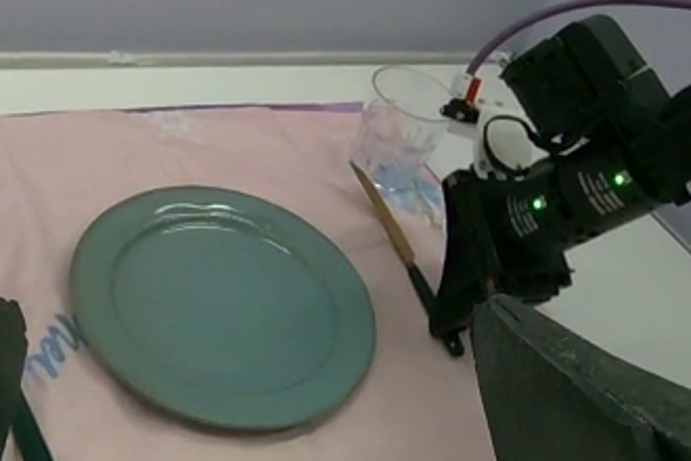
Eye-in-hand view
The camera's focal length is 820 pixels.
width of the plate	22.1 cm
